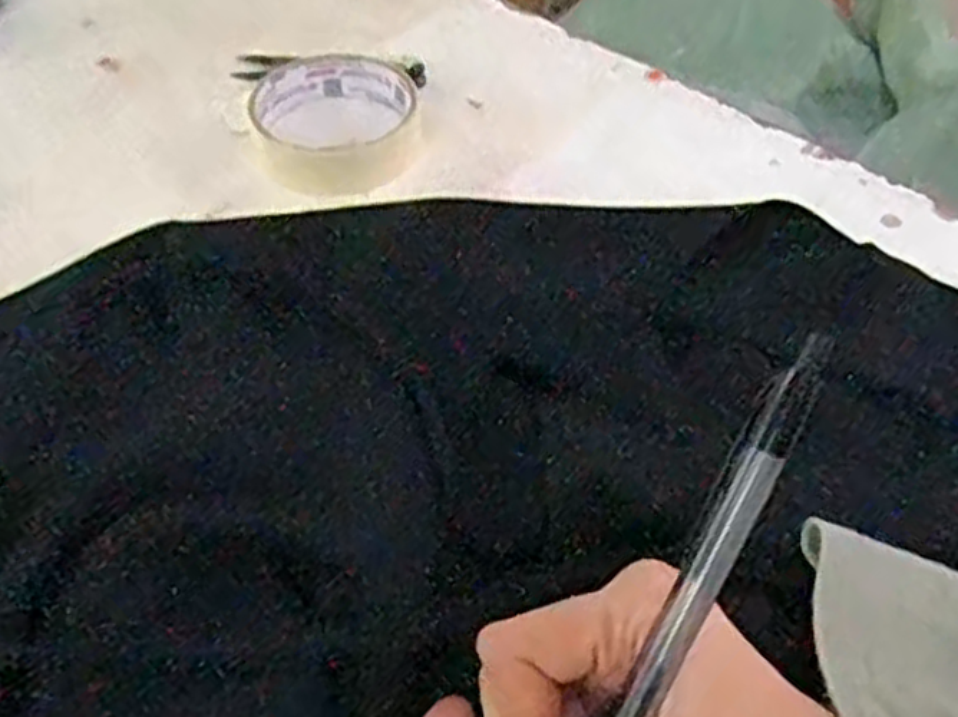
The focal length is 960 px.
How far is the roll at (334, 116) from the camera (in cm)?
47.7
